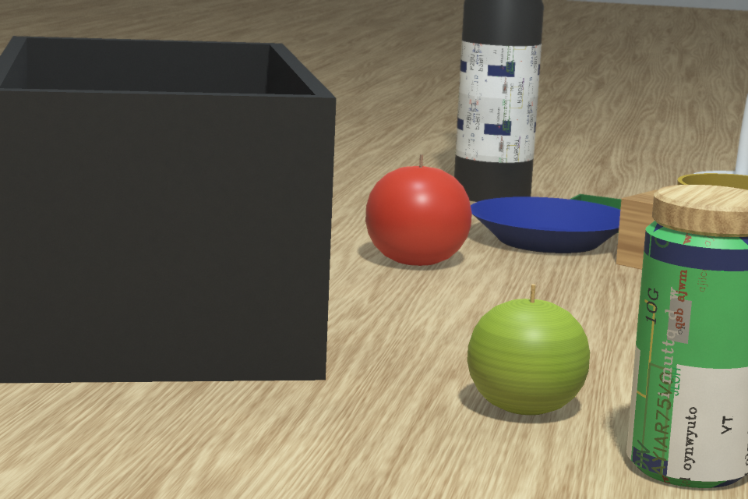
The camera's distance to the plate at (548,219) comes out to 53.5 in.
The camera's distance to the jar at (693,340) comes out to 29.7 in.
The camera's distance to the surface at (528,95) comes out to 57.2 in.
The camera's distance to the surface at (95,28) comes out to 116.8 in.
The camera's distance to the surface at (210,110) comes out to 34.3 in.
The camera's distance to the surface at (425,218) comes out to 46.0 in.
